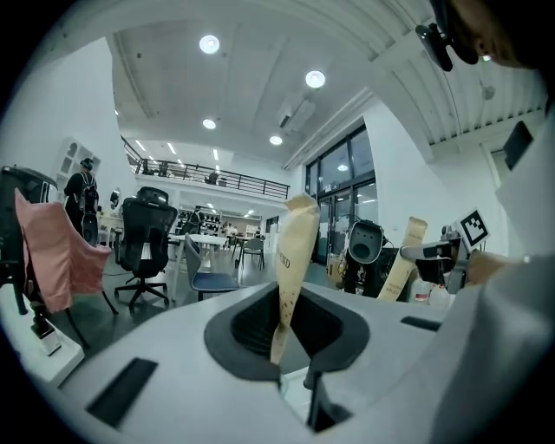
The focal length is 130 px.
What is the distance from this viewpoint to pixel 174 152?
5.621 metres

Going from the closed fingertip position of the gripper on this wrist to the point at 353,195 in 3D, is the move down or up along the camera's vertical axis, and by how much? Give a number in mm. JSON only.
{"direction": "up", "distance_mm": 751}

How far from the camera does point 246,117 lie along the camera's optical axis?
4.535 metres

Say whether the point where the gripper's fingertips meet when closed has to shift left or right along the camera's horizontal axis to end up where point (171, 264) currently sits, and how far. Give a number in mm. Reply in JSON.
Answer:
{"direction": "left", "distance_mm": 2294}

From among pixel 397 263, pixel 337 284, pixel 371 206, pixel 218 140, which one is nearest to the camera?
pixel 397 263

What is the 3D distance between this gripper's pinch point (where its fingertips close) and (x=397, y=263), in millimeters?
269

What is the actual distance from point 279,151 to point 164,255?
21.490ft

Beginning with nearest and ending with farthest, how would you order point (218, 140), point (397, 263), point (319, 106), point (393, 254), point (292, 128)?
1. point (397, 263)
2. point (393, 254)
3. point (319, 106)
4. point (292, 128)
5. point (218, 140)

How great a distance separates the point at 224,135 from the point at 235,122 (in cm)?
93.4

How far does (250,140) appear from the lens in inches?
224.55

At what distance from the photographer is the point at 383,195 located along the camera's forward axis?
2373 millimetres

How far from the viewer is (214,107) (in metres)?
3.935

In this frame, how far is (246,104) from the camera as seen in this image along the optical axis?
3962 mm

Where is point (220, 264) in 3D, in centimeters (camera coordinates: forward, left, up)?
(310.0, 150.1, -113.3)

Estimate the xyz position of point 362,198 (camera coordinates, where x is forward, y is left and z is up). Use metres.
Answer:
(3.226, -2.296, 0.600)

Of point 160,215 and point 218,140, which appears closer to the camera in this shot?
point 160,215

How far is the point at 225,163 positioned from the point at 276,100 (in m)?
4.109

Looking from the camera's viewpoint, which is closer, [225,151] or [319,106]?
[319,106]

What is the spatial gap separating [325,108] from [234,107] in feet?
11.321

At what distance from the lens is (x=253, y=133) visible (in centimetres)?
531.5

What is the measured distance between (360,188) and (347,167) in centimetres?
92.6

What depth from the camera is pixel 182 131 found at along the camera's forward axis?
15.213ft

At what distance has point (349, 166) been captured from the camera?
12.024 ft

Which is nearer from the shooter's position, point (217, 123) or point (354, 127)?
point (354, 127)

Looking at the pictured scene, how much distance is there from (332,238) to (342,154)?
2900mm

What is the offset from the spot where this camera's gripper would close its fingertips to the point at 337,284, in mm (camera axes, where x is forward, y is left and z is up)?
(2141, -1115, -1199)

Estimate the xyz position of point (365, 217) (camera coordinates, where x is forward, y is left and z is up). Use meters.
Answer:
(3.094, -2.270, 0.072)
